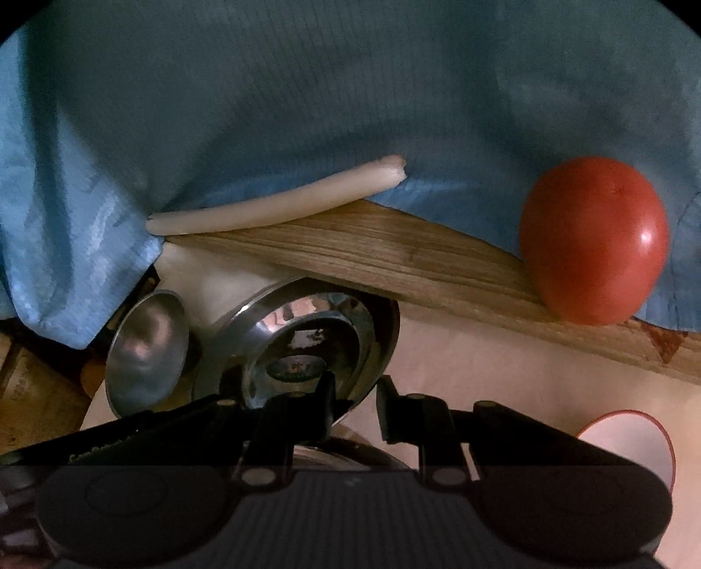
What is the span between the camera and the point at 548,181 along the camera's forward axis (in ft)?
0.349

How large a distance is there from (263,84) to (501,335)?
0.696 ft

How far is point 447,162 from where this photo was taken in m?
0.168

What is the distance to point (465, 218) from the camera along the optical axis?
17.1 centimetres

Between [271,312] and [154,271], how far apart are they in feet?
0.636

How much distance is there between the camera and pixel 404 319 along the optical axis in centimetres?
22.4

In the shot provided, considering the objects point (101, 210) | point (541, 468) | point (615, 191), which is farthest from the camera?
point (101, 210)

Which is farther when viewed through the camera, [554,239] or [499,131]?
[499,131]

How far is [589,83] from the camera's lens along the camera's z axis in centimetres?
7.6

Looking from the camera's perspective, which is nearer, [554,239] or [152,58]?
[554,239]

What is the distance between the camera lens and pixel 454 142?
15.5 centimetres

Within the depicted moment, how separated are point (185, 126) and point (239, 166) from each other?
0.176 ft

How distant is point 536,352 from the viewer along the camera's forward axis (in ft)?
0.593

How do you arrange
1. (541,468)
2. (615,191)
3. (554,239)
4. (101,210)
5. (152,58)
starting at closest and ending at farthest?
(541,468), (615,191), (554,239), (152,58), (101,210)

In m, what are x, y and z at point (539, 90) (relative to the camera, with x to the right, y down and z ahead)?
(0.076, -0.087, 0.096)

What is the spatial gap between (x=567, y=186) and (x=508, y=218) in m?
0.058

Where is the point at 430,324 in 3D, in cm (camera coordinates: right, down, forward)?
(5.2, 1.5, 21.5)

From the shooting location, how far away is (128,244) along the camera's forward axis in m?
0.258

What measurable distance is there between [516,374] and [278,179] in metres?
0.210

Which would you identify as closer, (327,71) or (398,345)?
(327,71)

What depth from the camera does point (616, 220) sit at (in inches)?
3.35

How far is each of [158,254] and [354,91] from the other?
0.829ft

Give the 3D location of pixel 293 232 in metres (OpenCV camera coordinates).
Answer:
(-0.041, -0.047, 0.213)
